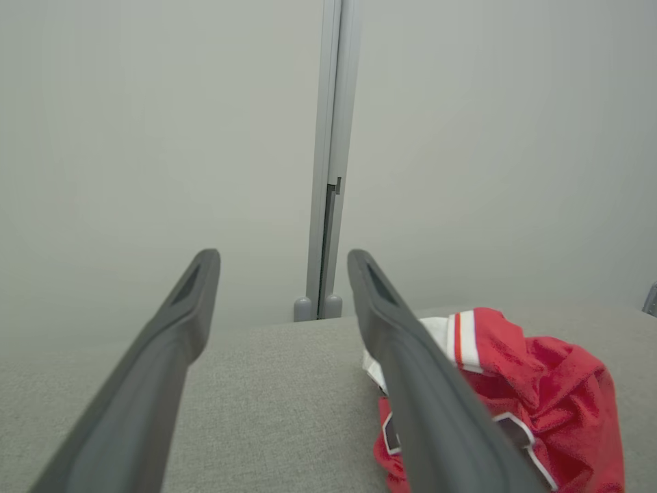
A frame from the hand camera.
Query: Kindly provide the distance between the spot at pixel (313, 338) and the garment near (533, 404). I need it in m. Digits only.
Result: 0.247
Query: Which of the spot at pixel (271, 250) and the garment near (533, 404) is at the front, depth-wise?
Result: garment near (533, 404)
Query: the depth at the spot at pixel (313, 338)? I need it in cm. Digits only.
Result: 39.9
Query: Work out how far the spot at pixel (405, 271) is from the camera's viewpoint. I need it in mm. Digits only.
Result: 763
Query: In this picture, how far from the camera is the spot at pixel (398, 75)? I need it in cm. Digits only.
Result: 60.2
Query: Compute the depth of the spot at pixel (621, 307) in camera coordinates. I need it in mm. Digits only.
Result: 540
